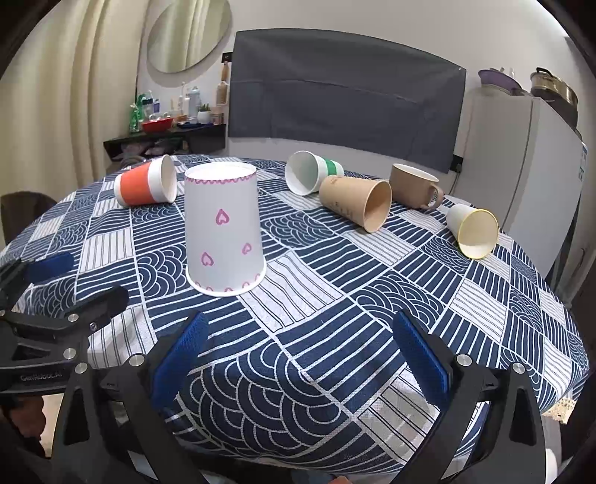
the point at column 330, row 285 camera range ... 197 millimeters.
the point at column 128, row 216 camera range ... 264 millimeters.
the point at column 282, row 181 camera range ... 431 millimeters.
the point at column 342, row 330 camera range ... 156 millimeters.
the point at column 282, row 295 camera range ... 180 millimeters.
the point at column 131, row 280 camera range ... 168 millimeters.
